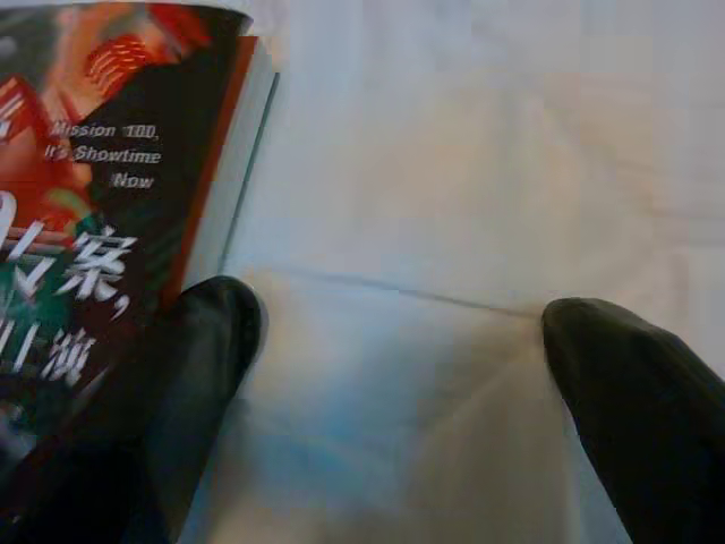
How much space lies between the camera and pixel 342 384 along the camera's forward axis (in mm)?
99

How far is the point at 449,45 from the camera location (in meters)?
0.131

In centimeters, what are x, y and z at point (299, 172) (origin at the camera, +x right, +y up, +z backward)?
(-1.6, 2.6, -12.1)

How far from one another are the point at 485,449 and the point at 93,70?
13.5cm

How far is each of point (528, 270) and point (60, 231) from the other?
0.109 metres

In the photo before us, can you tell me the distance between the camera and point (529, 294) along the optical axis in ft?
0.340

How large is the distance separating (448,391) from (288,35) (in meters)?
0.114

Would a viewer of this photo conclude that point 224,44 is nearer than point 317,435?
No

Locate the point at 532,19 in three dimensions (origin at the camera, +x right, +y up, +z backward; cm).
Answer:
(4.8, 7.1, -12.9)

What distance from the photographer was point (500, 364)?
9.9cm

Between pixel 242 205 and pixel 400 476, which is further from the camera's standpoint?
pixel 242 205

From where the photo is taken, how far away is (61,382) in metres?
0.093

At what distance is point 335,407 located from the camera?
98mm

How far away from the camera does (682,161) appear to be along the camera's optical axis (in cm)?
10.9

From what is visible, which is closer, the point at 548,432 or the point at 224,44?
the point at 548,432

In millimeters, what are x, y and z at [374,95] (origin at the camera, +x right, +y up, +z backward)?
(3, 49, -128)

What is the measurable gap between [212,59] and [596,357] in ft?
0.370

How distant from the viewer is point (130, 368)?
6.6cm

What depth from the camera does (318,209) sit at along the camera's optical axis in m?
0.116

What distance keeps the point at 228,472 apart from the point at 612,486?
72 millimetres

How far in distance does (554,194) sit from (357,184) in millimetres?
48
